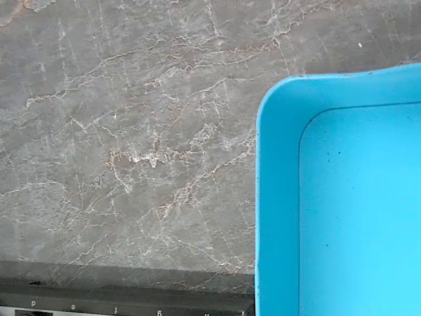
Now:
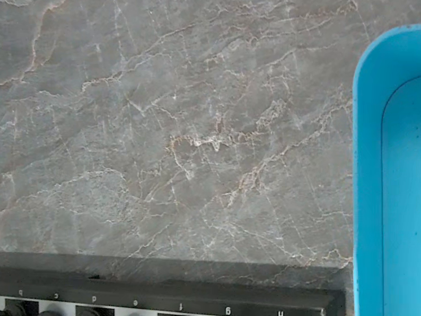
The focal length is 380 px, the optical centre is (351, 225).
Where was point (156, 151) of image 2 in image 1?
[96, 166]
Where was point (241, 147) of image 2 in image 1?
[176, 165]
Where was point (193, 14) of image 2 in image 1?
[133, 41]
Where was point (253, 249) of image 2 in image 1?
[186, 257]
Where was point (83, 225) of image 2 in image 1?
[25, 233]
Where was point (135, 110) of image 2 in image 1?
[77, 127]
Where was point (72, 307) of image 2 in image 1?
[11, 311]
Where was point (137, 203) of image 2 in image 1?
[78, 214]
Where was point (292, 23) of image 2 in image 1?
[223, 56]
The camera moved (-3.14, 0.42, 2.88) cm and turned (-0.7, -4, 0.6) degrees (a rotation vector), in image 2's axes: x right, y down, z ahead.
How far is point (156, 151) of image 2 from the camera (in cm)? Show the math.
Match in image 1: (96, 166)
Lens distortion: small, but non-square pixels can throw off triangulation
Depth by eye: about 23.9 cm
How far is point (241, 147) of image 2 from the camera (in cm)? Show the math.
Match in image 1: (176, 165)
Lens distortion: small, but non-square pixels can throw off triangulation
Depth by eye: about 22.3 cm
